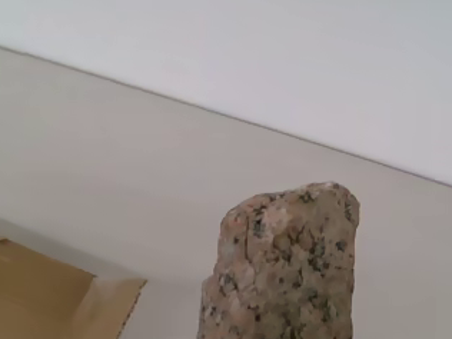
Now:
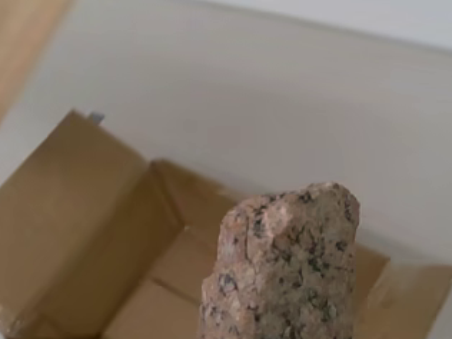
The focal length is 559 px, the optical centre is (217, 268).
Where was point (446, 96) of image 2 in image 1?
[156, 135]
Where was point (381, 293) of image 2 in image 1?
[88, 308]
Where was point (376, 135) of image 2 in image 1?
[96, 166]
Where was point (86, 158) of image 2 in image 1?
out of view
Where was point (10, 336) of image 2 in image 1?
out of view
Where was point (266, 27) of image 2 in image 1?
out of view
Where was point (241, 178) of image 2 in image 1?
out of view
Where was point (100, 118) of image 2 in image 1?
out of view
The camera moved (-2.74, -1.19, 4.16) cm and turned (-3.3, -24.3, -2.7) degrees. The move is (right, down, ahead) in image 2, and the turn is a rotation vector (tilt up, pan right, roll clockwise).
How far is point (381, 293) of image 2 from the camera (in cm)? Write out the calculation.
Same point in image 1: (88, 308)
Lens distortion: small
Without the rotation = (88, 308) rotated by (3.3, 24.3, 2.7) degrees = (328, 275)
Disparity in x = 328 - 381 = -53 px
Pixels from centre = 328 - 217 = 111 px
Depth = (focal length * move right - pixels from centre * move ahead) / disparity = (559 * (-2.74) - 111 * 4.16) / (-53) = (-1531.66 - 461.76) / (-53) = -1993.42 / (-53) = 37.6 cm
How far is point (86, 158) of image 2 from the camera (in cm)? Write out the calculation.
Same point in image 1: out of view, so can't triangulate
Depth ~ 46.5 cm
